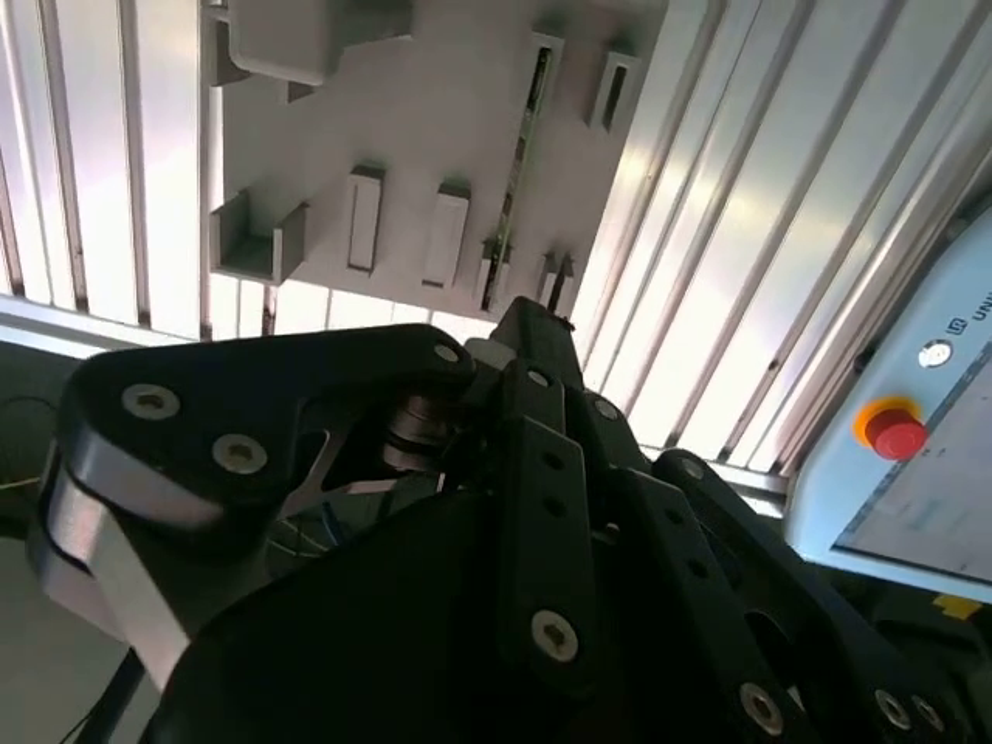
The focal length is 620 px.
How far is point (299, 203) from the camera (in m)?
0.338
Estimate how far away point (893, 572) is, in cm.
43.6
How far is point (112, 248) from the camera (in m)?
0.366
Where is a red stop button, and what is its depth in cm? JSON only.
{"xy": [893, 433], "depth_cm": 34.6}
